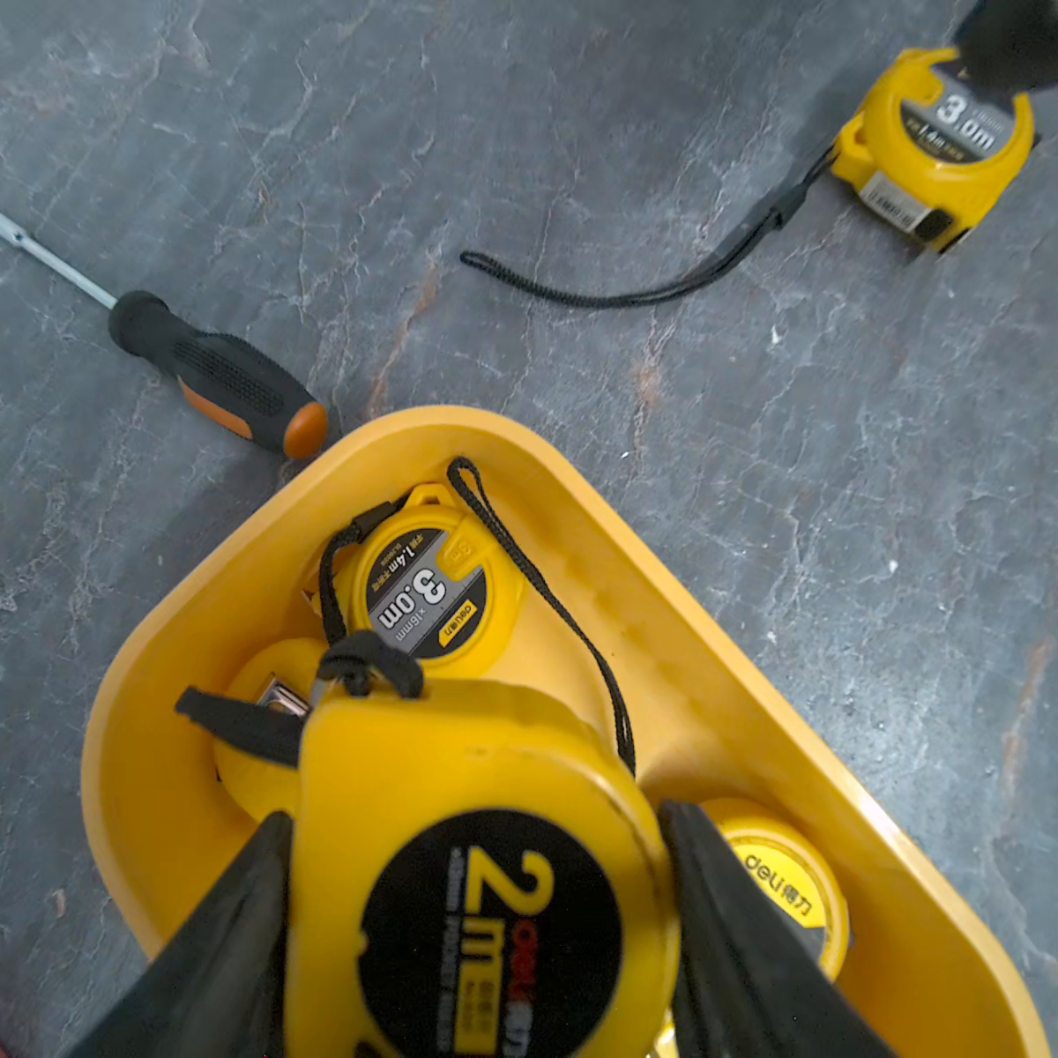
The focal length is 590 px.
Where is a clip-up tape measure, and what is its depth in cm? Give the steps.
Location: (932, 148)
Edges: (869, 94), (1003, 191)
Size in pixels = √((1003 - 869)² + (191 - 94)²) = 165 px
Physical size ≈ 5.9 cm
Depth = focal length · physical size / size in pixels = 590 · 5.9 / 165 = 21.1 cm
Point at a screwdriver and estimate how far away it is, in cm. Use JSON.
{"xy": [238, 387], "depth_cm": 21.5}
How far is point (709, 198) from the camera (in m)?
0.253
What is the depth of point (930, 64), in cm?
22.3
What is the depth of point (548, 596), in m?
0.205
